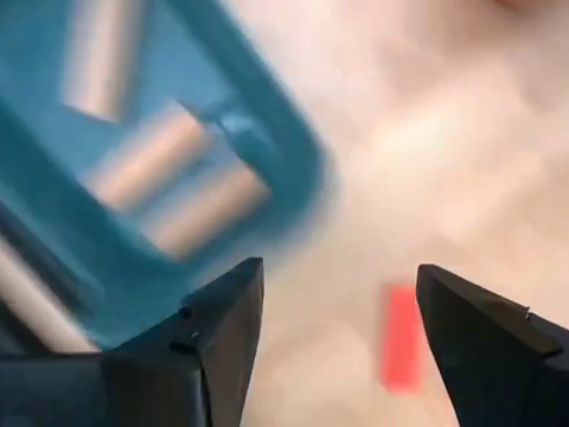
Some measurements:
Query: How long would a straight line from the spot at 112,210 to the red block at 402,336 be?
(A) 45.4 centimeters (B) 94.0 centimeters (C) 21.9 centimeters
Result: C
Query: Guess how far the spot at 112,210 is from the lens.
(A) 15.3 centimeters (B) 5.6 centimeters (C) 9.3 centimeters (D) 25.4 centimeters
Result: D
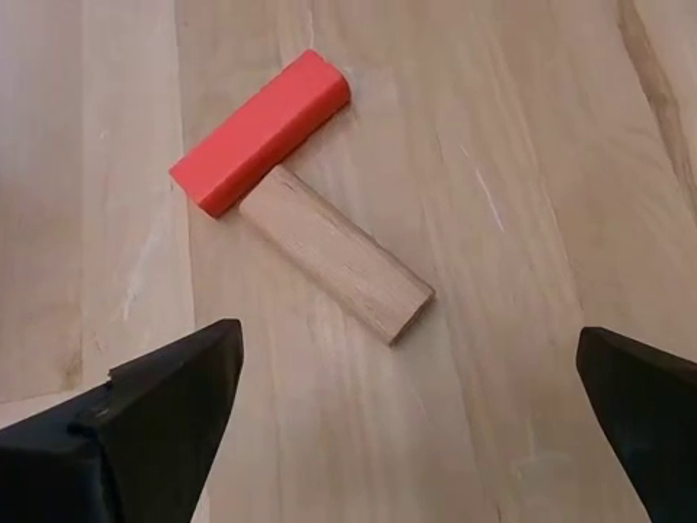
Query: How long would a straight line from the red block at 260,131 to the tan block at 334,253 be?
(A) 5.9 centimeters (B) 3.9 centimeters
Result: A
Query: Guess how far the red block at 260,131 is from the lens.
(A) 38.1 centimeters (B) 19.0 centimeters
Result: B
